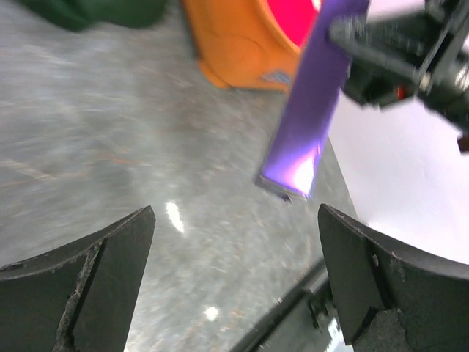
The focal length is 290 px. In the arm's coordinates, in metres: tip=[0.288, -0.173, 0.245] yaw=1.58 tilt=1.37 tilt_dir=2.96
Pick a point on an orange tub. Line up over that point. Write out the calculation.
Orange tub: at (250, 40)
Where the gripper would land: (89, 259)
Error right in the image ≈ 0.124 m
Error up in the image ≈ 0.311 m
Image right, in the arm's axes = (cos(yaw), sin(yaw)) = (cos(1.58), sin(1.58)) = (-0.009, 1.000)
Image up, in the arm's axes = (-sin(yaw), cos(yaw)) = (-1.000, -0.009)
Move = error right × image right + error up × image up = 0.124 × (-0.009, 1.000) + 0.311 × (-1.000, -0.009) = (-0.312, 0.121) m
New position = tip + move = (0.288, -0.173) + (-0.312, 0.121) = (-0.024, -0.052) m
Length of the move = √((-0.312)² + 0.121²) = 0.335 m
Lined up before the move (within 0.02 m)? 0.335 ≥ 0.02, so no
